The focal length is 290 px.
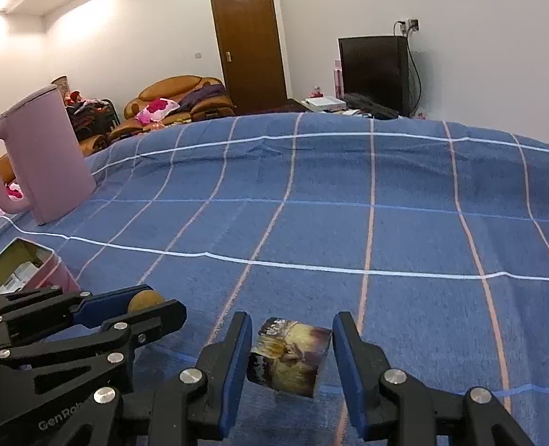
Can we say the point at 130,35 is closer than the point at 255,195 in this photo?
No

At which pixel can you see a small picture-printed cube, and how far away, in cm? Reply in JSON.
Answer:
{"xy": [289, 357], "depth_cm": 10.4}

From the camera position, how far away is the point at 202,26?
3.394 meters

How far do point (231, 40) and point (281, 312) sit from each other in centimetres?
438.9

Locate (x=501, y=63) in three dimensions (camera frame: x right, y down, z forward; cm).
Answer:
(85.0, -64.0, 74.1)

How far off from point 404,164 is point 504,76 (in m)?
1.010

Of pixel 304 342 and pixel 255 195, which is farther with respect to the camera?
pixel 255 195

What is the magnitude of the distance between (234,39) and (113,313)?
4409 millimetres

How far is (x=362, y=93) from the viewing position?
170.4 centimetres

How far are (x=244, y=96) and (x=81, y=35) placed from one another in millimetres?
2820

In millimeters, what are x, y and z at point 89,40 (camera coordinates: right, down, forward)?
(-2732, -2719, 3022)

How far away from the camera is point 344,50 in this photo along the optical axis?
173.6 centimetres

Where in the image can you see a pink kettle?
(41,157)

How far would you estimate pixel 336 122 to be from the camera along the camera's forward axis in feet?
1.060

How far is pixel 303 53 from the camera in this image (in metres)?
3.132

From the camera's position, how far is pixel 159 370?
0.510 ft

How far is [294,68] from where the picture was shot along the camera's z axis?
366.0 cm

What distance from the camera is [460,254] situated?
0.195 m

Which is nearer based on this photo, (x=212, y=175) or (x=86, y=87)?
(x=212, y=175)
